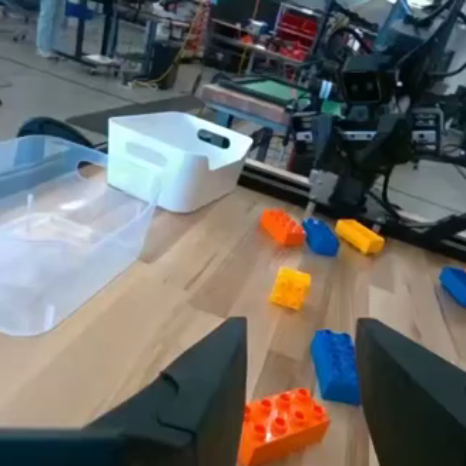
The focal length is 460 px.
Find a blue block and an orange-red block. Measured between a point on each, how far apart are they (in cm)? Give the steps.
Blue block: at (335, 362), depth ≈ 35.6 cm
Orange-red block: at (282, 422), depth ≈ 28.4 cm
Offset across the image ≈ 4.8 cm
Depth offset = 35.6 − 28.4 = 7.2 cm
Total distance = √(offset across the image² + depth offset²) = √(4.8² + 7.2²) = 8.7 cm
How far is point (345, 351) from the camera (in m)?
0.37
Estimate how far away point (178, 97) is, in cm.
446.2
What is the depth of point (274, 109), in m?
1.68
